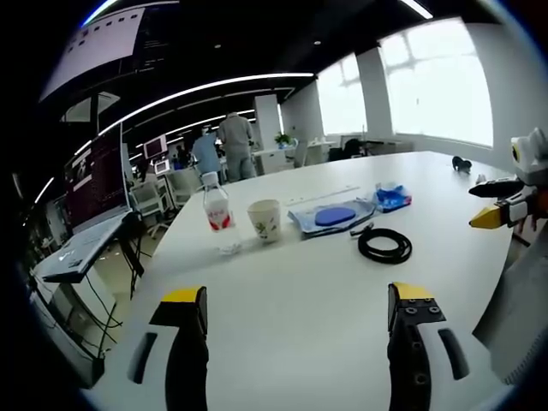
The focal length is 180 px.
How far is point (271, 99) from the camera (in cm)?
523.0
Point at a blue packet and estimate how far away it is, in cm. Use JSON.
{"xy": [393, 197], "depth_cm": 49.0}
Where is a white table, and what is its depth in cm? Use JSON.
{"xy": [282, 282], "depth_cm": 28.0}
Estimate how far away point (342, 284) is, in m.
0.256
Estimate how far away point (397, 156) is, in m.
1.242
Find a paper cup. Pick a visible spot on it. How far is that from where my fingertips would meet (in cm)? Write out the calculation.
Where the fingertips would meet: at (288, 281), depth ≈ 12.4 cm
Paper cup: at (265, 219), depth ≈ 37.1 cm
Forward = object depth - fingertip depth = 37.1 - 12.4 = 24.7 cm
Right of the fingertips ≈ -5.4 cm
Down from the fingertips ≈ -3.3 cm
Straight-line distance = sqrt(forward^2 + right^2 + down^2) = sqrt(24.7^2 + (-5.4)^2 + (-3.3)^2) = 25.5 cm
